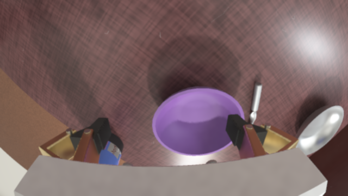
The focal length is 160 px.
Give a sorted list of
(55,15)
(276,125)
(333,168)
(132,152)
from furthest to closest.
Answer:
(333,168) > (132,152) > (276,125) > (55,15)

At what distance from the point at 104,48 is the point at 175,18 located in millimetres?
72

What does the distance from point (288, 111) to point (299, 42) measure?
9.2 centimetres

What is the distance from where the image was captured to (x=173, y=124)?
0.574 feet

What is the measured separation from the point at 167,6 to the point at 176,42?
0.105 feet

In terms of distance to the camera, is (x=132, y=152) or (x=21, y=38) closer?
(x=21, y=38)

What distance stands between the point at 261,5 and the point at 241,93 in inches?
3.56

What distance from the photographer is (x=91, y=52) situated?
0.138 metres

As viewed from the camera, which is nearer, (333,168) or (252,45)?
(252,45)

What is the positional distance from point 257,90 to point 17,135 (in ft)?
9.722

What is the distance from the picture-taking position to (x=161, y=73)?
5.87 inches

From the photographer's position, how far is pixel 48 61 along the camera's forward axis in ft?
0.469

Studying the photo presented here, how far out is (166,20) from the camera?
0.398 ft

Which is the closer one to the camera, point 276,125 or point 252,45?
point 252,45

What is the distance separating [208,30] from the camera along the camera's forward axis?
0.407 ft

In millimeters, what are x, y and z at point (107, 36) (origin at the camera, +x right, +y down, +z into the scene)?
(-62, -57, 130)

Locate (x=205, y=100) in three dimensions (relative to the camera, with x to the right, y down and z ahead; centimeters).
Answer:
(3.3, 0.3, 15.9)

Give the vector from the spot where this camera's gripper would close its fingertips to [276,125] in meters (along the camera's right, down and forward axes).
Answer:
(0.144, 0.018, 0.068)

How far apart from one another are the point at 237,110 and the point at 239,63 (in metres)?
0.045

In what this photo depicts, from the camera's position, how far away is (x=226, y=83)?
15.2 cm

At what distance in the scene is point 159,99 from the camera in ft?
0.544

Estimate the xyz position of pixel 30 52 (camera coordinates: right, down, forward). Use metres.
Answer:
(-0.182, -0.058, 0.134)

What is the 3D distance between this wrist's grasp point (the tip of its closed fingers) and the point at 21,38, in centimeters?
21.4

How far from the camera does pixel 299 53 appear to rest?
0.413 ft

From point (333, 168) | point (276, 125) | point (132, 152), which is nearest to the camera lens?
point (276, 125)

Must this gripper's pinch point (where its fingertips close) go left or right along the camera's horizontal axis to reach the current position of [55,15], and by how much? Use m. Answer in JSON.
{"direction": "left", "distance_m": 0.118}

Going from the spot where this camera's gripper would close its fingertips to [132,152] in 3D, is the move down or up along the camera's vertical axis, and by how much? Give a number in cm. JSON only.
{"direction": "down", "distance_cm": 6.2}
